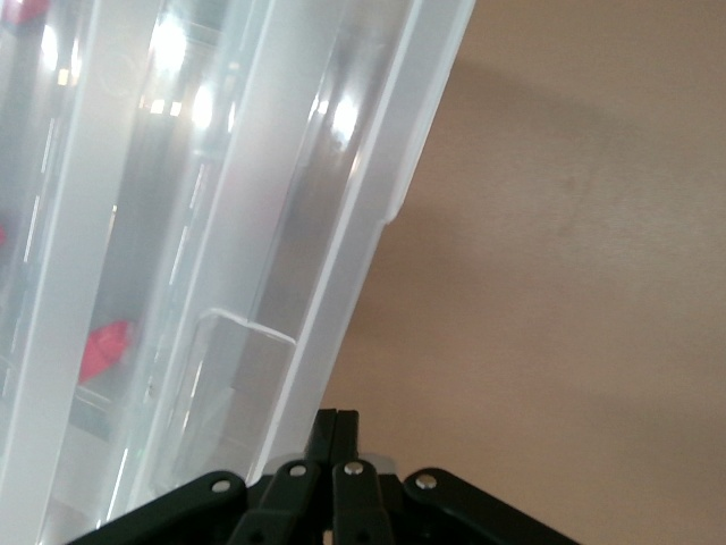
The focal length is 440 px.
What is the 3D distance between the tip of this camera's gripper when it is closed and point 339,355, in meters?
0.172

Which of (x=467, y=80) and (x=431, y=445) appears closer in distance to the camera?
(x=467, y=80)

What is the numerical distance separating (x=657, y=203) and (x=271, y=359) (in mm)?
263

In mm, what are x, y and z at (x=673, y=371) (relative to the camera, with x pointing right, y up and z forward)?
(211, -67, 299)

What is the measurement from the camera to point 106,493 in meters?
0.214

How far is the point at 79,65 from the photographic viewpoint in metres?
0.170

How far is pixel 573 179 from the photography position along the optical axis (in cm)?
29.1

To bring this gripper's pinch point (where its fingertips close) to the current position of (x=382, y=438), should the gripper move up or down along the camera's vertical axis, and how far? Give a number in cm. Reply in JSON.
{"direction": "down", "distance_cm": 6.8}

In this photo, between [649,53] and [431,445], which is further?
[431,445]

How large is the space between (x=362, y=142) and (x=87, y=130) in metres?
0.114

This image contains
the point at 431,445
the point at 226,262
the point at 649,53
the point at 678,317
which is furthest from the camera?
the point at 431,445

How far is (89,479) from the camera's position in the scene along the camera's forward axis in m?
0.213

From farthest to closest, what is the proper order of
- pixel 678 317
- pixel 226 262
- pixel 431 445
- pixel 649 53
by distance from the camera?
pixel 431 445 > pixel 678 317 > pixel 649 53 > pixel 226 262

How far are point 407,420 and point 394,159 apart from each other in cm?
24.2

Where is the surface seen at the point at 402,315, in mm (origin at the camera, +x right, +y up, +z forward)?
(27, -30, 323)

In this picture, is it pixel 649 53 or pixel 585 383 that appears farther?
pixel 585 383

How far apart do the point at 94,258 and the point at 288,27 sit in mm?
128

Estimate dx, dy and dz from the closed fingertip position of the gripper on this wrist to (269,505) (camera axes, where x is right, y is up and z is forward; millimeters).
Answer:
(-11, 7, -65)

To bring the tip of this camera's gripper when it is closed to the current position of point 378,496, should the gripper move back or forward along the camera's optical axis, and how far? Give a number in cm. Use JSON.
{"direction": "back", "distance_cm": 6.2}

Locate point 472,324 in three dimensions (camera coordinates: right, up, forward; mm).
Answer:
(77, -36, 316)

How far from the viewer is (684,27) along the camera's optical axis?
0.267 meters

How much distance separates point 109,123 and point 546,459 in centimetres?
34.2

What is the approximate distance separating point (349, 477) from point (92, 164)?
16.4 cm

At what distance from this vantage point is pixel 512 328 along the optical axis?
0.312 m

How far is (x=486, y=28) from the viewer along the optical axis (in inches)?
11.23

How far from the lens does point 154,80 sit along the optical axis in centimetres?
18.2

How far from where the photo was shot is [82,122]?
0.175 metres
